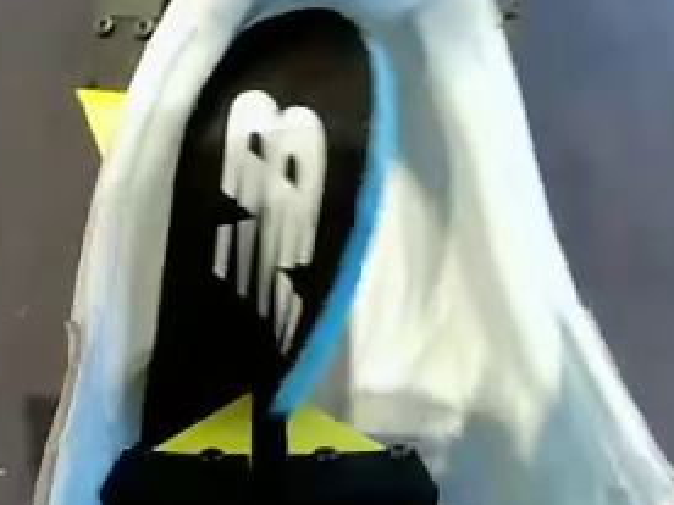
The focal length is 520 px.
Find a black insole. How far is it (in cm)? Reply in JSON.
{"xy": [272, 157], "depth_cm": 10.2}
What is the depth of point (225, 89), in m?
0.101
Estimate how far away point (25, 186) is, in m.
0.167
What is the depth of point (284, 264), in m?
0.104
